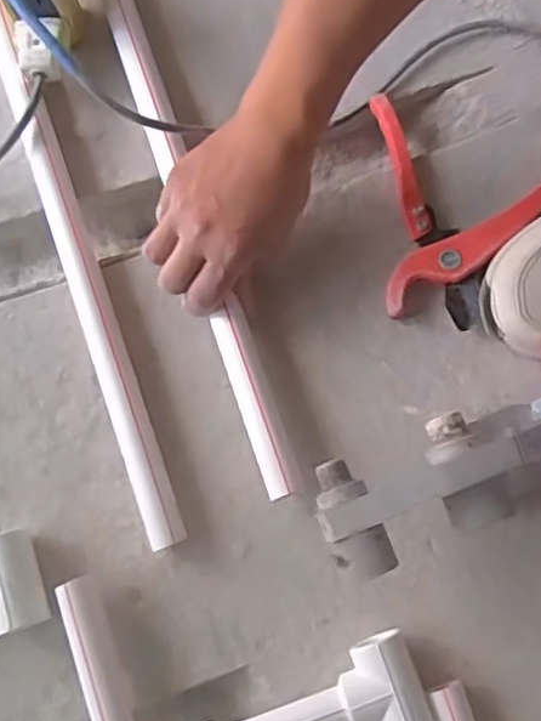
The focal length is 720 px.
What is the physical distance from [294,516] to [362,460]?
0.206 feet

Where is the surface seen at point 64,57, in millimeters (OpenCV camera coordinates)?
(-137, -203, 490)

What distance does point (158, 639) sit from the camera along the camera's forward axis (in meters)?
0.504

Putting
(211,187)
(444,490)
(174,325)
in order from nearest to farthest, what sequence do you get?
(444,490) → (211,187) → (174,325)

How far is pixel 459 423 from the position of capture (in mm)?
446

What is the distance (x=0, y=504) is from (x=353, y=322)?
0.946 ft

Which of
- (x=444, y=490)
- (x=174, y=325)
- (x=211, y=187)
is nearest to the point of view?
(x=444, y=490)

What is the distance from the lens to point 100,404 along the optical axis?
0.544 m

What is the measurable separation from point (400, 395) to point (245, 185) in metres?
0.190

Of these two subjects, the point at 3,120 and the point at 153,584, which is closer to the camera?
the point at 153,584

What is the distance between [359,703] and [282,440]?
0.175 meters

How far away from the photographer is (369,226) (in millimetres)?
560

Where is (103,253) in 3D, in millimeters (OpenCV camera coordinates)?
(-137, -89, 604)

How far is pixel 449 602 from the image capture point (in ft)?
1.628

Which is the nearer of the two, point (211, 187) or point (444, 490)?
point (444, 490)

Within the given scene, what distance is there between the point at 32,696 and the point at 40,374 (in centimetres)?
22.1

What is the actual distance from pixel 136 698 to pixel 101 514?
0.410 feet

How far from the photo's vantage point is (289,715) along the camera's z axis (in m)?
0.460

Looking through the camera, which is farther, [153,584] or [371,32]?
[153,584]

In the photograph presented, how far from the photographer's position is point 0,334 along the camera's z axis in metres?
0.560

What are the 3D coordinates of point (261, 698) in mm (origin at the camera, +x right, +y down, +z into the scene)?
(-6, 228, 491)

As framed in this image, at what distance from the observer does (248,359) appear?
0.519m

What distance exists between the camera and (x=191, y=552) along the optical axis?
511 millimetres
